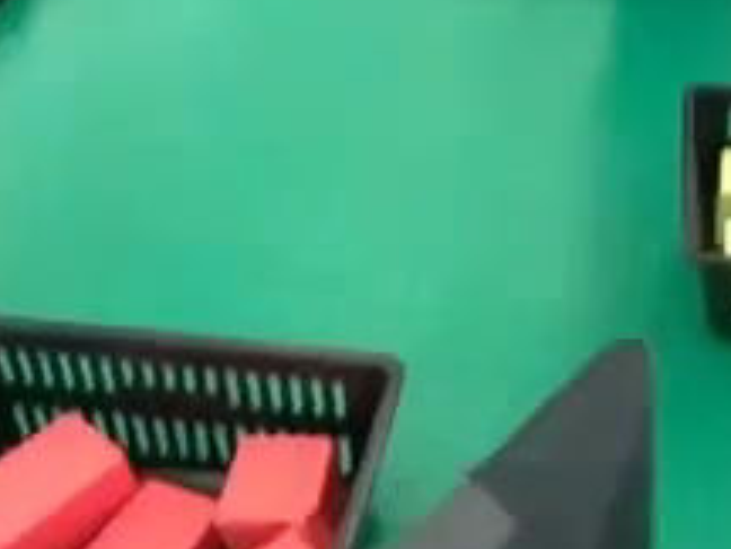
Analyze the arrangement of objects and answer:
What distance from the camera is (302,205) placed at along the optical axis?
51.0 cm

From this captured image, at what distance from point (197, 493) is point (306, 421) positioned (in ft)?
0.148

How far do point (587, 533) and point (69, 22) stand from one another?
2.058 ft

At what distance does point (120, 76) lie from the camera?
604mm

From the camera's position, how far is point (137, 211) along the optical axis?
0.519 metres

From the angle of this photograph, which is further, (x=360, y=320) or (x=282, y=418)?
(x=360, y=320)

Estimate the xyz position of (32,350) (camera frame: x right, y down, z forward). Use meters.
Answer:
(-0.104, 0.024, 0.390)

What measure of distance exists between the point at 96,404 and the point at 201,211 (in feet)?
0.456

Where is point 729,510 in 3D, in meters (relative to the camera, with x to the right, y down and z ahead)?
(0.124, 0.081, 0.362)

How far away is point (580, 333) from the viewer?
430 mm

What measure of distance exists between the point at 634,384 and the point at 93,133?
1.654 feet

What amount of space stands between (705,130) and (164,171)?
251 millimetres

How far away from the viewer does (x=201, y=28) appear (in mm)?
632

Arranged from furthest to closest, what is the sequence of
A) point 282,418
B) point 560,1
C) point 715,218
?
point 560,1 → point 715,218 → point 282,418

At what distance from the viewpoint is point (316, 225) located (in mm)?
499

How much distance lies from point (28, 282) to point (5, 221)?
0.045m

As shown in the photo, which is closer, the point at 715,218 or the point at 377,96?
the point at 715,218

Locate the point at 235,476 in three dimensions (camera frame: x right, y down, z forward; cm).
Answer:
(-3.8, 6.2, 36.1)

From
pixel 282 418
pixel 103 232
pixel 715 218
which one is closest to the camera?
pixel 282 418

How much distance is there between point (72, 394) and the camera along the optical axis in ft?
1.300

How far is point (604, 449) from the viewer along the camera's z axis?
0.080 m

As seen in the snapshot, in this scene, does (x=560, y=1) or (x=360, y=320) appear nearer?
(x=360, y=320)

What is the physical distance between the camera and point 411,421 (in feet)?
1.350
